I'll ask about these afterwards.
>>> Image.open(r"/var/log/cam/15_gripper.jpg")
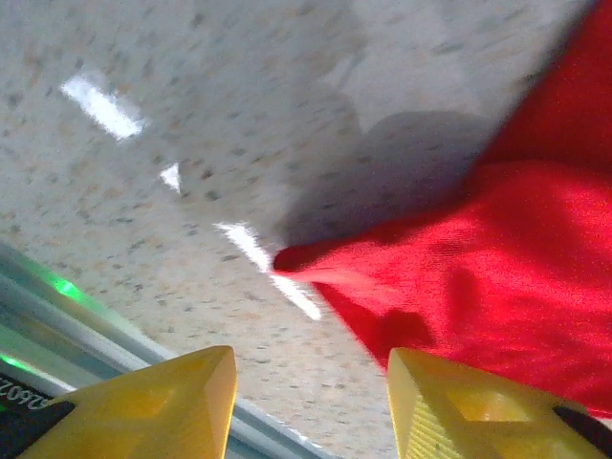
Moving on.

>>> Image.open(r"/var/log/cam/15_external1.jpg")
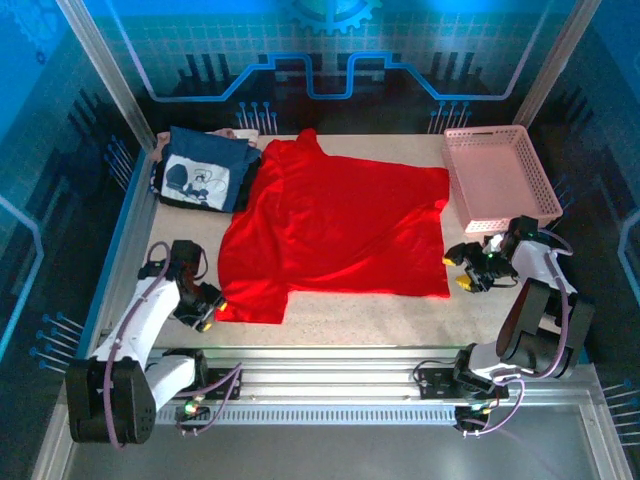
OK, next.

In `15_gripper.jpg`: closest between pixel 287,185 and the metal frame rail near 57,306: pixel 287,185
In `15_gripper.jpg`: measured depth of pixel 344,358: 0.16 meters
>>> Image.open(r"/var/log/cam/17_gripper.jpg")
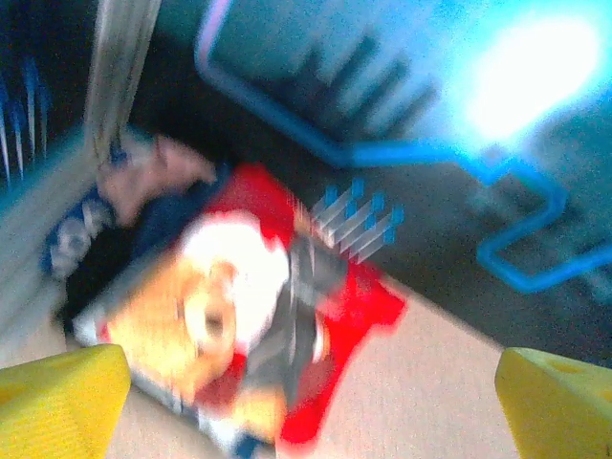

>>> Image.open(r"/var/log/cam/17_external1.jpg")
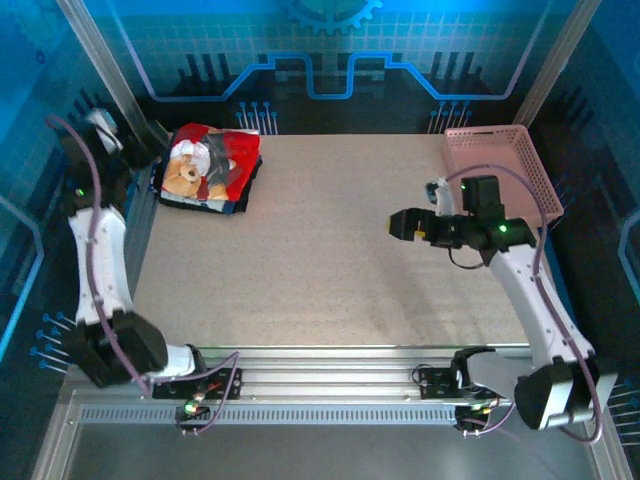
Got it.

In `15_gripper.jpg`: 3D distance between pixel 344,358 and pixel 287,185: 0.08 meters
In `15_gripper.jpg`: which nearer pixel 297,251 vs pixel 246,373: pixel 297,251
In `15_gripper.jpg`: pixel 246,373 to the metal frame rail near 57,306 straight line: 0.08 meters
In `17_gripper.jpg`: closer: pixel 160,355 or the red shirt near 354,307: pixel 160,355
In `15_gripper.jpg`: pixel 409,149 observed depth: 0.11 meters
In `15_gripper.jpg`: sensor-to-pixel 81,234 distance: 0.11 meters
